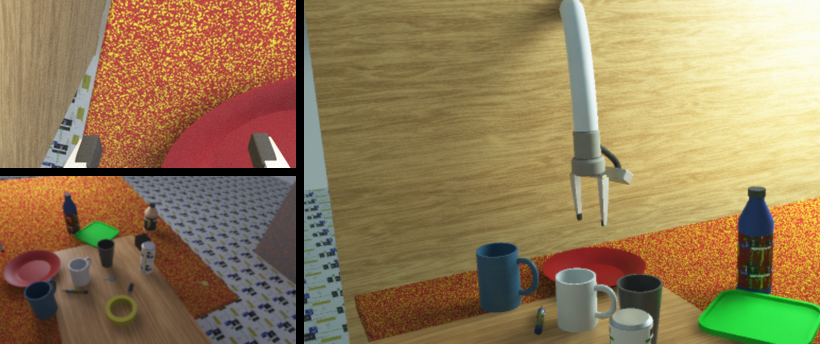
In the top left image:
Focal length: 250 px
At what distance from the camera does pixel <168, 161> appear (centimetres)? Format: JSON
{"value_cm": 17}
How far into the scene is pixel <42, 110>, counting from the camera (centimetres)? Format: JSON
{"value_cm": 49}
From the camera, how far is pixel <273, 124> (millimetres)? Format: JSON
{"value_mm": 175}
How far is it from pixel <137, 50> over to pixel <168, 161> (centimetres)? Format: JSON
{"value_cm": 8}
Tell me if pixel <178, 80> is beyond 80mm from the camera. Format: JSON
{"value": true}
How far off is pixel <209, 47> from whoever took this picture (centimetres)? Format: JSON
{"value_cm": 15}
